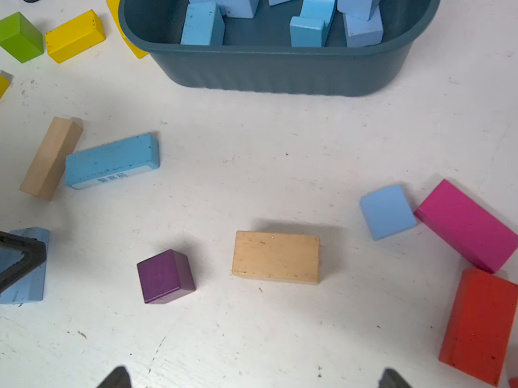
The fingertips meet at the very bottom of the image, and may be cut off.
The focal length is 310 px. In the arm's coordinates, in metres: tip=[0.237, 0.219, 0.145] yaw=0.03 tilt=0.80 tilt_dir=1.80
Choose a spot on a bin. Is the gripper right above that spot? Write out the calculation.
Bin: at (281, 72)
Where the gripper would land: (294, 348)
Gap right in the picture ≈ -0.001 m
Gap up in the picture ≈ 0.188 m
Picture right, in the arm's axes = (cos(yaw), sin(yaw)) = (cos(0.03), sin(0.03)) = (1.000, 0.030)
Picture up, in the arm's axes = (-sin(yaw), cos(yaw)) = (-0.030, 1.000)
Move = gap right × picture right + gap up × picture up = -0.001 × (1.000, 0.030) + 0.188 × (-0.030, 1.000) = (-0.007, 0.188) m
Target = tip + move = (0.237, 0.219) + (-0.007, 0.188) = (0.230, 0.407) m
Distance to move = √((-0.007)² + 0.188²) = 0.188 m
Lined up (within 0.02 m)? 0.188 ≥ 0.02, so no
